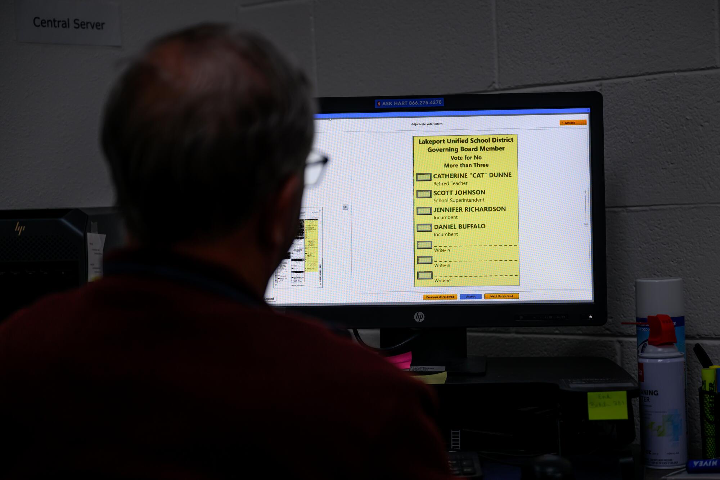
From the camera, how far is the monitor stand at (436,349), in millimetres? 1445mm
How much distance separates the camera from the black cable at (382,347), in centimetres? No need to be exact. 146cm
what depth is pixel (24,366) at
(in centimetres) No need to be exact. 84cm
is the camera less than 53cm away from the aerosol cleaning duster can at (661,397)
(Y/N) N
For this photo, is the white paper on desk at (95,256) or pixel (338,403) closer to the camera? pixel (338,403)
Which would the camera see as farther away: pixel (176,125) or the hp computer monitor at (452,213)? the hp computer monitor at (452,213)
